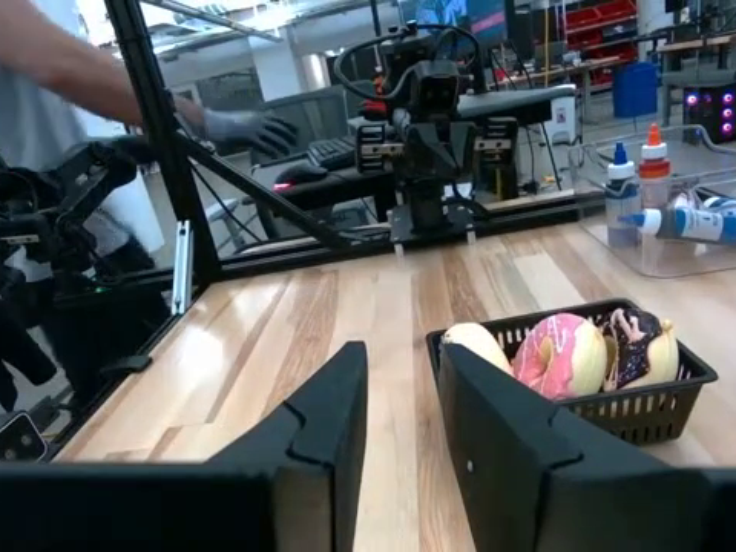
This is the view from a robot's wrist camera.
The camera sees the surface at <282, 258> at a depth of 79.8 centimeters.
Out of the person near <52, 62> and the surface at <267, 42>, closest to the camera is the person near <52, 62>.
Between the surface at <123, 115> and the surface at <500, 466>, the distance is 85.3 centimeters.
